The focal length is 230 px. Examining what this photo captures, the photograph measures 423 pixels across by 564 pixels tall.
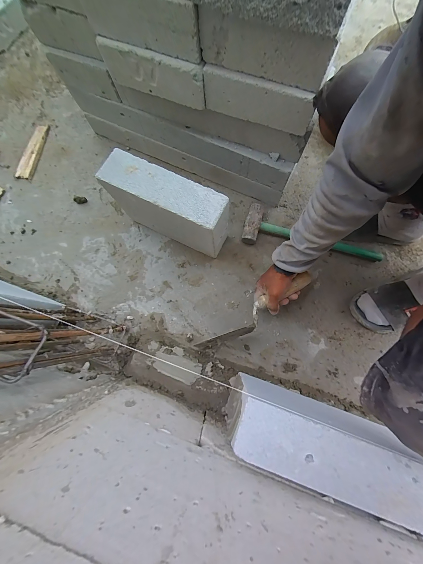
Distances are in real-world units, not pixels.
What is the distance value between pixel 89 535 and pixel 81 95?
817 mm

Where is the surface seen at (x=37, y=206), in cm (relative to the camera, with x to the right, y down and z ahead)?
(-49.7, -22.3, 68.3)

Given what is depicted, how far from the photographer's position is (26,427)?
0.279 m

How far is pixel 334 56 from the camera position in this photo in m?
0.286

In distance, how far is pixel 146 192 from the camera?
0.434 metres

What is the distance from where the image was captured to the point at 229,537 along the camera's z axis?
0.232 meters

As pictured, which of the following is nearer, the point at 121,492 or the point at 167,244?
the point at 121,492

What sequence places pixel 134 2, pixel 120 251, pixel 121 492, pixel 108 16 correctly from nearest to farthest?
pixel 121 492
pixel 134 2
pixel 108 16
pixel 120 251

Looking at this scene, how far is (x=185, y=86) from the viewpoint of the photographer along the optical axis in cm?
39.3

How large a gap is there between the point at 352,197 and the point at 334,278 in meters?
0.315

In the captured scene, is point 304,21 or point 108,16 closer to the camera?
point 304,21

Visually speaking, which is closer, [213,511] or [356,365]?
[213,511]

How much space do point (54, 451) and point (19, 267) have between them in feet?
1.864

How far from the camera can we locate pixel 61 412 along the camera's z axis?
12.84 inches

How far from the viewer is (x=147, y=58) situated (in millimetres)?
381

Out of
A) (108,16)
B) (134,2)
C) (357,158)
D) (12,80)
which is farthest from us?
(12,80)

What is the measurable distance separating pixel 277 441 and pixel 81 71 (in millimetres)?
825

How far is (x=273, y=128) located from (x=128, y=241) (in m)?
0.447

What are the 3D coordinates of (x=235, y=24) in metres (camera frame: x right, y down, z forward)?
(0.033, -0.356, 0.291)

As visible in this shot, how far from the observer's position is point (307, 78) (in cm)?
32.6

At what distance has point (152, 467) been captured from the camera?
0.946 ft

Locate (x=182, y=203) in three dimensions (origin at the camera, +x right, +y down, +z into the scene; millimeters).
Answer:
(-53, -150, 427)

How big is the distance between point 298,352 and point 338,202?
0.368 meters
